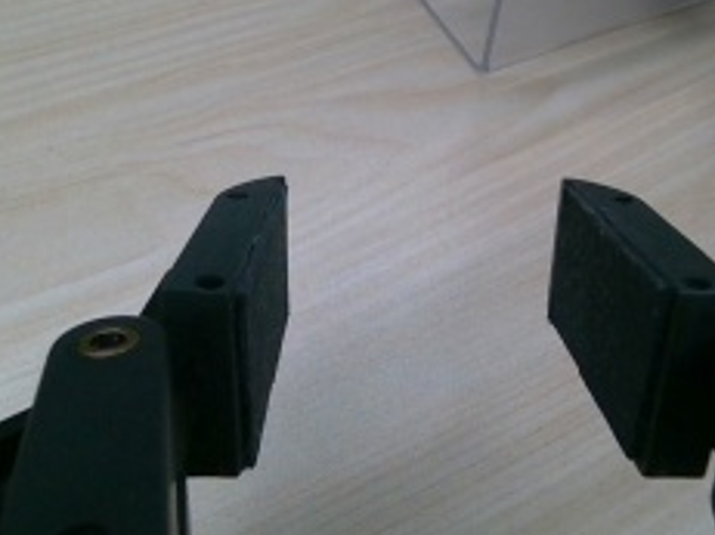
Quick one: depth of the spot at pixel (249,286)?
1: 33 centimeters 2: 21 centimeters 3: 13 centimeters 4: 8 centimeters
4: 8 centimeters

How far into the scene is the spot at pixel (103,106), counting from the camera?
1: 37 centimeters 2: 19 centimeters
2: 19 centimeters

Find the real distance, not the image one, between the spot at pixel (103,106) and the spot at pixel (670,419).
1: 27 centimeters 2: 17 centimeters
2: 17 centimeters

